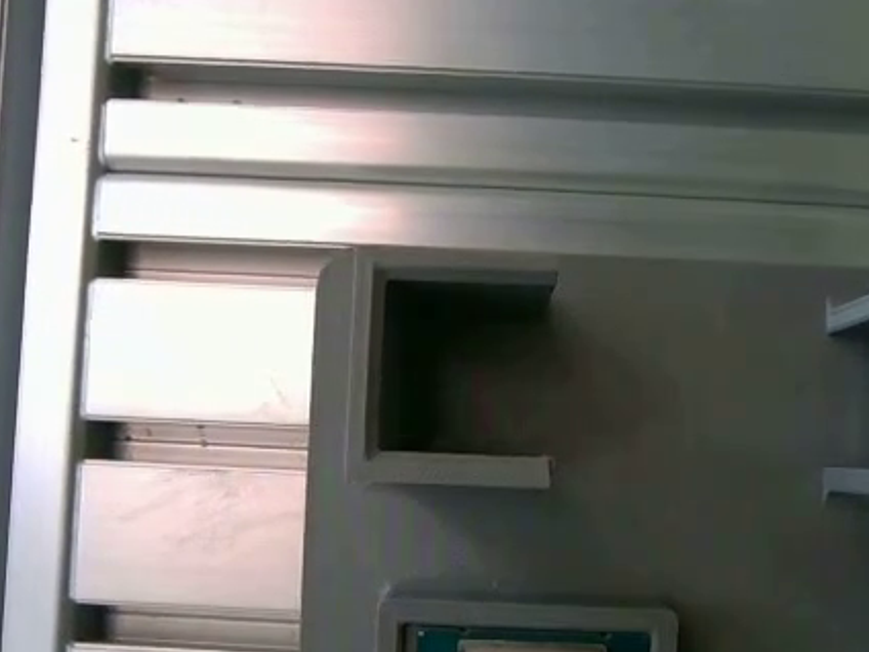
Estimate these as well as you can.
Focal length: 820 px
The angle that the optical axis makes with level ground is 82°.
